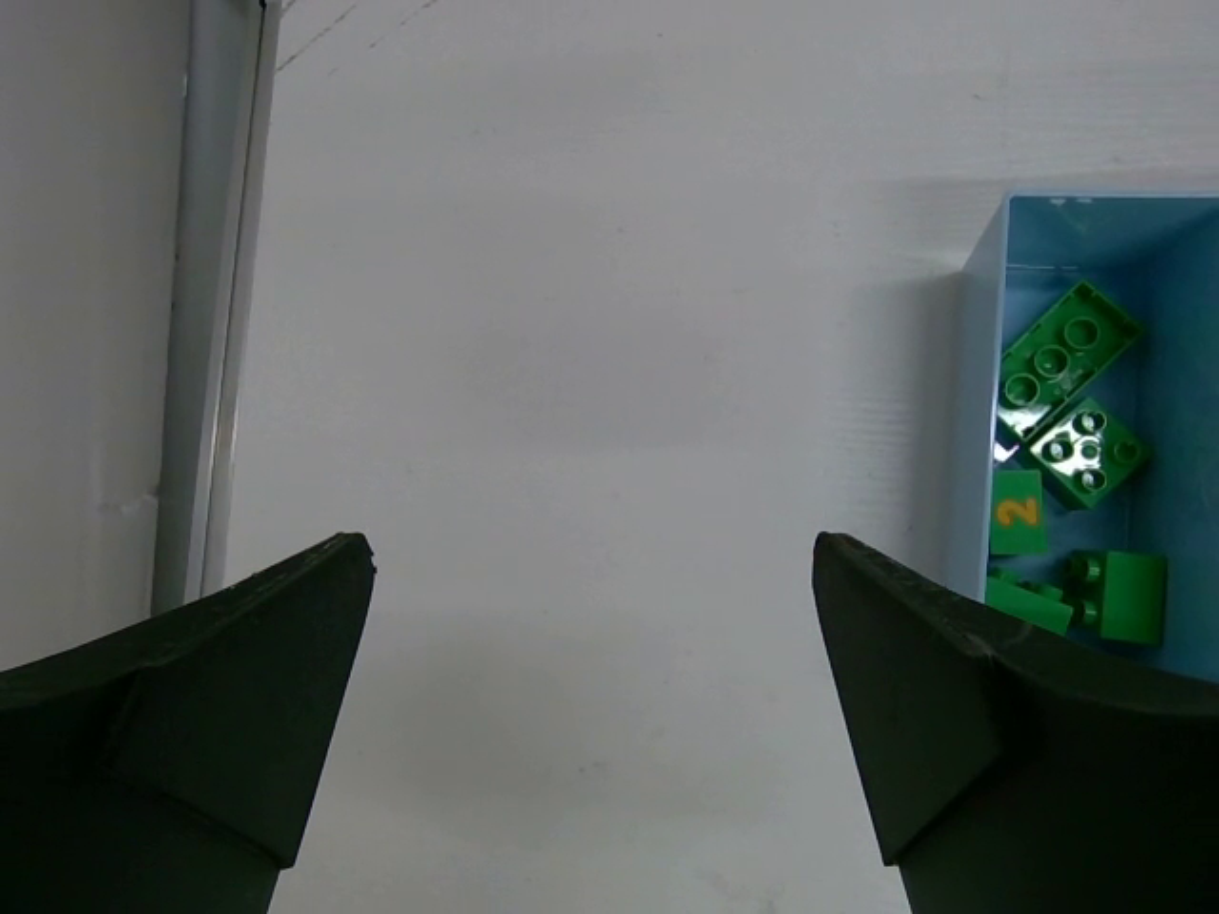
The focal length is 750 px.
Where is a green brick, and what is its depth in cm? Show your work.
Pixel: (1018, 505)
Opposite edges: (1019, 471), (1019, 553)
Apparent size = 553 - 471 = 82 px
True size ~ 3.1 cm
Depth = focal length * true size / apparent size = 750 * 3.1 / 82 = 28.4 cm
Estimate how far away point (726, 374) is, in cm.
33.9
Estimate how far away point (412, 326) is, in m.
0.377
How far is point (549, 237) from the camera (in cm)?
36.6
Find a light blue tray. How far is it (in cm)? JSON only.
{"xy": [1145, 246], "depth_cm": 27.7}
